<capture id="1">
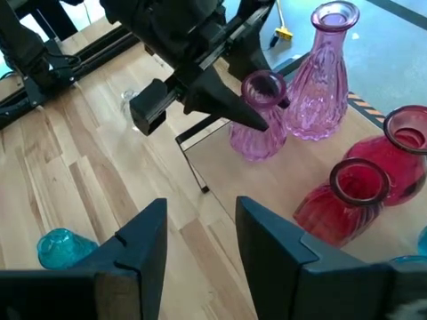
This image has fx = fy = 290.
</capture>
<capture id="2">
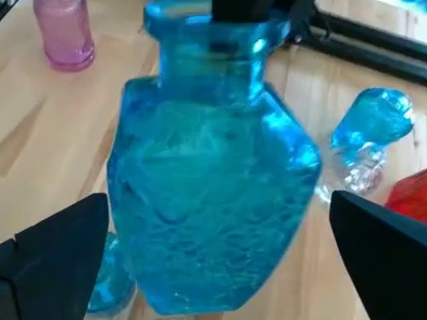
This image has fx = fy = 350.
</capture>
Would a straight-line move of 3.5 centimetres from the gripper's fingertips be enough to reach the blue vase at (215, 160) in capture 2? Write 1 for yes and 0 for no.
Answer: 1
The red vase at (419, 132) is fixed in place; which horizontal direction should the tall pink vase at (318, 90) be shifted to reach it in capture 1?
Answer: Right
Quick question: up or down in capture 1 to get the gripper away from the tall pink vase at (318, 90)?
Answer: Down
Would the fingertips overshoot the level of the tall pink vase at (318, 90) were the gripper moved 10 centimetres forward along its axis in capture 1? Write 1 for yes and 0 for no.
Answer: 0
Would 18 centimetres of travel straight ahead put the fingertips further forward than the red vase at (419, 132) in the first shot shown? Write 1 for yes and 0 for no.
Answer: 1
